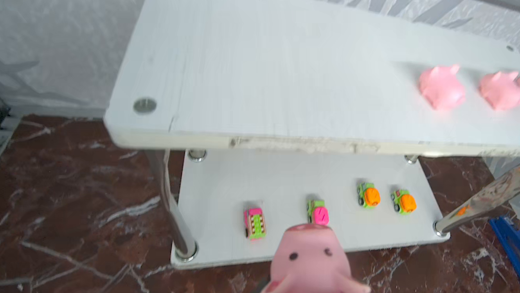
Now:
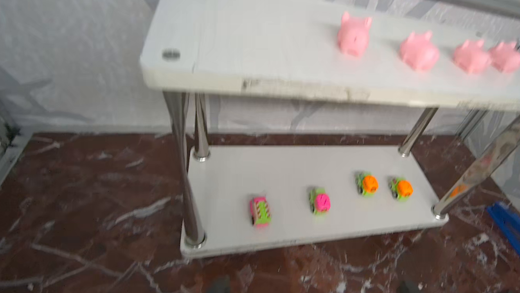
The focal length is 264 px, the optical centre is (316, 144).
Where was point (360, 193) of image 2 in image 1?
[361, 204]
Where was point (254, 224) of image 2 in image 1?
[247, 238]
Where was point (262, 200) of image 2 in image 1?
[258, 212]
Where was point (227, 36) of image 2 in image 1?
[217, 69]
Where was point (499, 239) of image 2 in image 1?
[498, 255]
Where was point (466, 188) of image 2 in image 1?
[474, 212]
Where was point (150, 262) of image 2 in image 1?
[142, 266]
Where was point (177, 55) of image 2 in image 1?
[153, 107]
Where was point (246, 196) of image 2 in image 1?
[241, 204]
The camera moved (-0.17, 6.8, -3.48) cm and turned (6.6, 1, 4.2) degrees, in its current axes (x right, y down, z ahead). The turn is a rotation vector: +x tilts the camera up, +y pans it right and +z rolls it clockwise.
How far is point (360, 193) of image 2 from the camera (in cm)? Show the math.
Same point in image 1: (361, 204)
Lens distortion: small
Without the rotation = (361, 204) rotated by (-6.6, -1, -4.2) degrees = (363, 233)
Parallax in y = 233 - 193 = 40 px
Pixels from centre = 233 - 144 = 89 px
Depth = (focal length · move down - pixels from centre · move ahead) / parallax = (264 · 6.8 - 89 · (-3.48)) / 40 = (1795.2 - (-309.72)) / 40 = 2104.92 / 40 = 52.6 cm
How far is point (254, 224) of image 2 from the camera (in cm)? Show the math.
Same point in image 1: (247, 238)
Lens distortion: small, but non-square pixels can throw off triangulation
Estimated depth ≈ 41.6 cm
